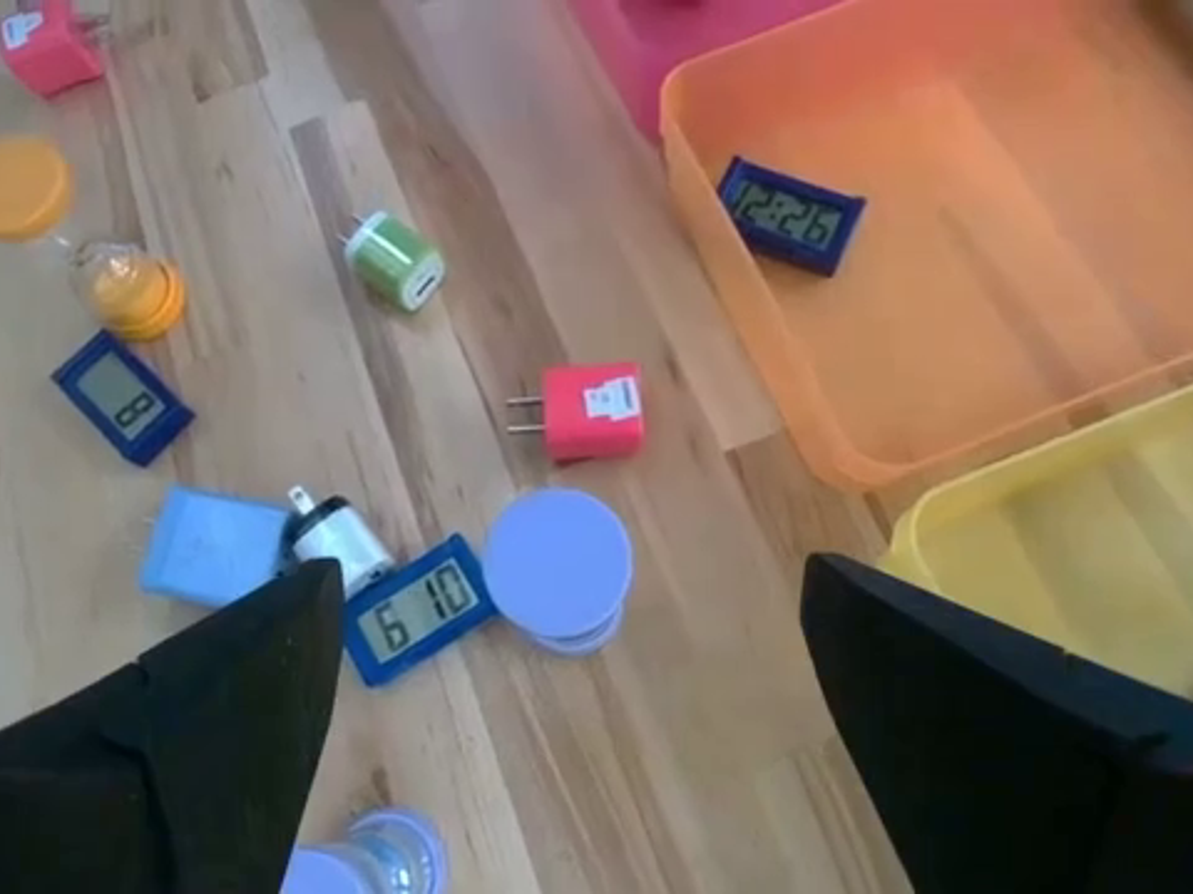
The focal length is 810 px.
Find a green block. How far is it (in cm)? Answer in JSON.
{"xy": [393, 261], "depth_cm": 35.6}
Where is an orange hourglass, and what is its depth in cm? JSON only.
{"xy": [16, 187], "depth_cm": 30.7}
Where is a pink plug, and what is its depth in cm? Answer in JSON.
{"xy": [590, 413], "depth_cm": 31.9}
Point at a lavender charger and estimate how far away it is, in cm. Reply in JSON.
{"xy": [219, 547], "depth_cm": 32.6}
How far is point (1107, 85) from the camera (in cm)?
37.0
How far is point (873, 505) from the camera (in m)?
0.327
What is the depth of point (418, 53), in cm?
42.9
